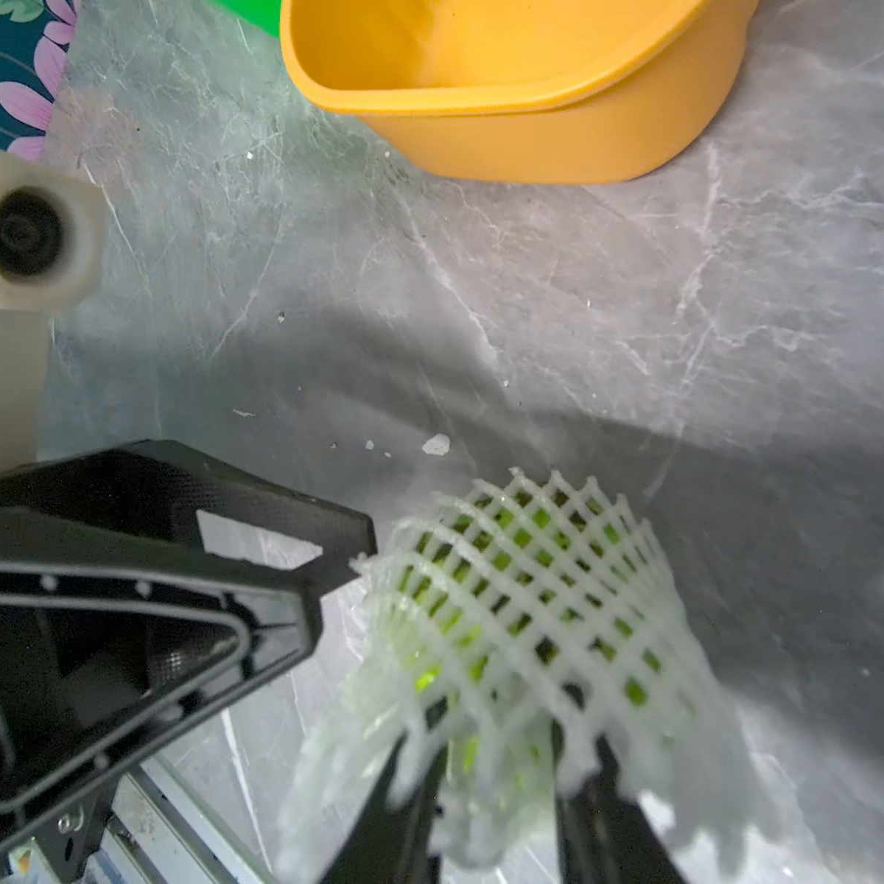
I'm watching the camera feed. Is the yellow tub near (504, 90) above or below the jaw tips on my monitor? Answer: above
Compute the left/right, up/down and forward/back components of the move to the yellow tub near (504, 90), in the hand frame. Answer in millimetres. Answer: 4 right; 105 up; 93 forward
